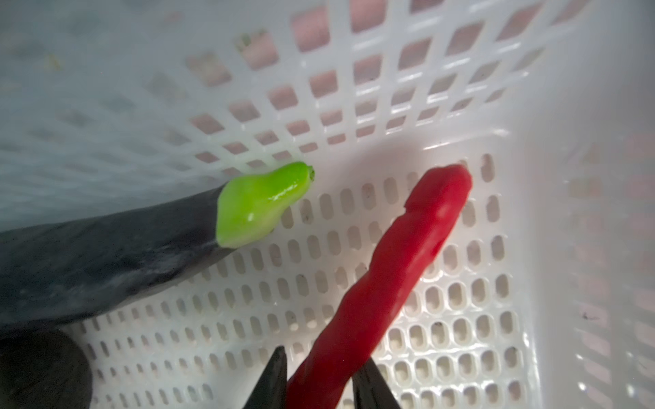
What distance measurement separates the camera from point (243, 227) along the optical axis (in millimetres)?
83

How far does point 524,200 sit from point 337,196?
7.7 centimetres

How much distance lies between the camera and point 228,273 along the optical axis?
0.119 meters

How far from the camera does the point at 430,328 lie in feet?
0.358

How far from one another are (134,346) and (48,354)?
0.035m

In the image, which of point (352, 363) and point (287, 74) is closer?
point (287, 74)

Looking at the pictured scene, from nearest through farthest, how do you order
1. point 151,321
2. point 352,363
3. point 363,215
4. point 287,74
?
1. point 287,74
2. point 352,363
3. point 363,215
4. point 151,321

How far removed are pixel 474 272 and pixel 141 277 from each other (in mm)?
136

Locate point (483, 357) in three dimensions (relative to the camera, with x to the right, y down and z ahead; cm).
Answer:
(7.8, 5.9, 10.8)

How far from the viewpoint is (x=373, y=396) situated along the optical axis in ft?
0.216

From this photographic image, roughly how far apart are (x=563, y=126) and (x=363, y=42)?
0.220 ft

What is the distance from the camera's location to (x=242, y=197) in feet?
0.266

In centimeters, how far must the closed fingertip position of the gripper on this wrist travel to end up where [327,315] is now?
2.3

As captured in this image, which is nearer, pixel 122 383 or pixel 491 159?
pixel 491 159

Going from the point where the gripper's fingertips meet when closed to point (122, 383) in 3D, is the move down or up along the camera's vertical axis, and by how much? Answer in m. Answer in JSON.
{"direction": "down", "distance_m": 0.041}

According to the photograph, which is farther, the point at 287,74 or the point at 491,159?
the point at 491,159

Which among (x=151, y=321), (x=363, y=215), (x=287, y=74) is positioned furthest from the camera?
(x=151, y=321)

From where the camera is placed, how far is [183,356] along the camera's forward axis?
0.132 metres

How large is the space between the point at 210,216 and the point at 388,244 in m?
0.062

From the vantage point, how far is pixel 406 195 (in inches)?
3.97

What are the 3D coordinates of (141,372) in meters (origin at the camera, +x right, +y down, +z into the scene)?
(-0.107, 0.083, 0.138)

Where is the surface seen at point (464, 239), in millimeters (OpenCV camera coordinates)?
(64, 7, 101)

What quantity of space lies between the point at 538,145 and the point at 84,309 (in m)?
0.175

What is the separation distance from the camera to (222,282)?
12.1 cm

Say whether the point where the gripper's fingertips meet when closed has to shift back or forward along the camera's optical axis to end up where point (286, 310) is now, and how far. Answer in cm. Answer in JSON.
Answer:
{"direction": "forward", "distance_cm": 2.4}

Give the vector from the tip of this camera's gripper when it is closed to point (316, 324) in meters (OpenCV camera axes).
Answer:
(-0.001, -0.003, 0.023)

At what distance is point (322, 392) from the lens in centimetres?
7.4
